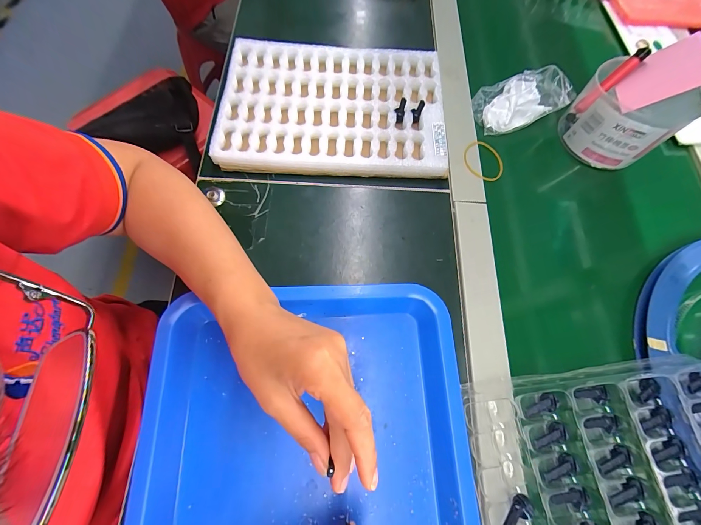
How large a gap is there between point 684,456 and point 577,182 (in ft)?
1.140

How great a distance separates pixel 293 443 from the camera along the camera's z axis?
269 mm

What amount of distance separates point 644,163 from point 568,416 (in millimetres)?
411

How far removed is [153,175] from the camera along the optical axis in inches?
11.13

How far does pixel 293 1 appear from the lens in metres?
0.549

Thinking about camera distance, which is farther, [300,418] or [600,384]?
[600,384]

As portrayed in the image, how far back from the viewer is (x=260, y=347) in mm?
198

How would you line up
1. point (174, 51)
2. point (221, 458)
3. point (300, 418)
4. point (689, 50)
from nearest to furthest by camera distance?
point (300, 418)
point (221, 458)
point (689, 50)
point (174, 51)

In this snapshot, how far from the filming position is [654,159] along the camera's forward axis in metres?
0.438

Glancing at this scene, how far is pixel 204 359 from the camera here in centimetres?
28.8

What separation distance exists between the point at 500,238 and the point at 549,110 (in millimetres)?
501

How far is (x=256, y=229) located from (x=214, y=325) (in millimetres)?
110

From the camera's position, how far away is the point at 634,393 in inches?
10.67

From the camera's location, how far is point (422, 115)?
1.228 feet

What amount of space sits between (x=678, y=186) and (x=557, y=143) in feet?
0.636

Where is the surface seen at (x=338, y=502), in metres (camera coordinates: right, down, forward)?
(-0.010, 0.202, 0.256)

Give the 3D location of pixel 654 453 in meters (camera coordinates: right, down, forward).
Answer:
(0.256, 0.161, 0.257)

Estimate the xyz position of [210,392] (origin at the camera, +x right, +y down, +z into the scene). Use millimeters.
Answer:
(-128, 119, 279)

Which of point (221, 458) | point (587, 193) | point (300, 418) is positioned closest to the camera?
point (300, 418)

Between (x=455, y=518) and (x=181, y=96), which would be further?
(x=181, y=96)

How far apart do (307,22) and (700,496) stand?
825 mm

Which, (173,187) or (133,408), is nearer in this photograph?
(173,187)

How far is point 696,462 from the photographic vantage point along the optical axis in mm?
257
